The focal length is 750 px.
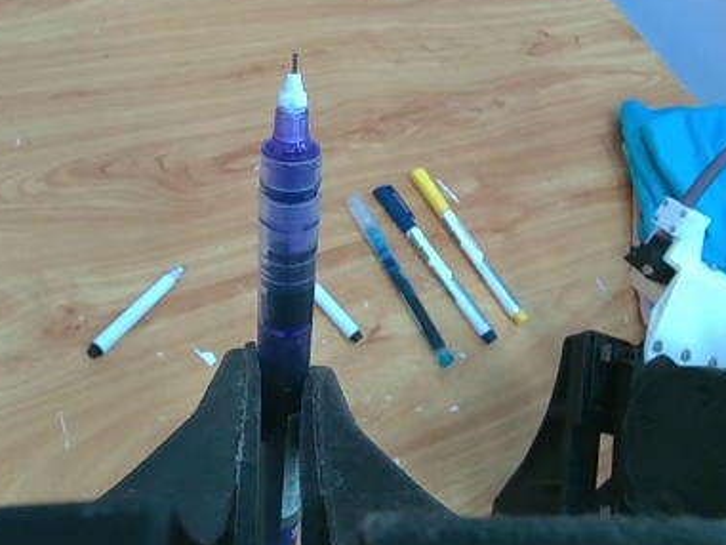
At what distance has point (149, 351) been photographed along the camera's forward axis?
1.413ft

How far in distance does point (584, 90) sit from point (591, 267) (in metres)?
0.222

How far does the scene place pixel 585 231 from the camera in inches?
25.25

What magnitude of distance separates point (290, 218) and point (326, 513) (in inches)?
2.09

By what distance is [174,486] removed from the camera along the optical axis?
0.272 feet

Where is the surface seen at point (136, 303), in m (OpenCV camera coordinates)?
(-0.136, 0.019, 0.435)

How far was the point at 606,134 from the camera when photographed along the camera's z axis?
2.382 ft

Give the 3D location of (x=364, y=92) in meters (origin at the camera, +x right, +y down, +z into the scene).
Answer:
(0.000, -0.150, 0.625)

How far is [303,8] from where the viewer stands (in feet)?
2.143

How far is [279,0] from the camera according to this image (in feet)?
2.123

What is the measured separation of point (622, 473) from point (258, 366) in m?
0.205

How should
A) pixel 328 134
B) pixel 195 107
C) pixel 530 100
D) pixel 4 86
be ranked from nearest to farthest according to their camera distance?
pixel 4 86 → pixel 195 107 → pixel 328 134 → pixel 530 100

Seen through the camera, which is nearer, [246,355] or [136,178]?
[246,355]

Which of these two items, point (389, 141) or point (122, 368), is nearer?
point (122, 368)

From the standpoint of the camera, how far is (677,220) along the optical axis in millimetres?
411

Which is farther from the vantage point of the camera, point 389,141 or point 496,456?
point 389,141

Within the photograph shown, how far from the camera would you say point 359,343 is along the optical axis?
0.493m

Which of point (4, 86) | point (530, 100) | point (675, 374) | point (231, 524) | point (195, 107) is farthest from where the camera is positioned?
point (530, 100)

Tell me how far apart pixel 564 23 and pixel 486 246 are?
1.137ft

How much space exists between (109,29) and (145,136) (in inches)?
4.17

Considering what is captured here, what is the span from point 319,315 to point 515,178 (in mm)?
242

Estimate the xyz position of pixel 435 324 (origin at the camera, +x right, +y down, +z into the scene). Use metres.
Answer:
(0.049, 0.037, 0.525)

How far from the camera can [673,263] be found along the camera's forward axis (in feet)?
1.308
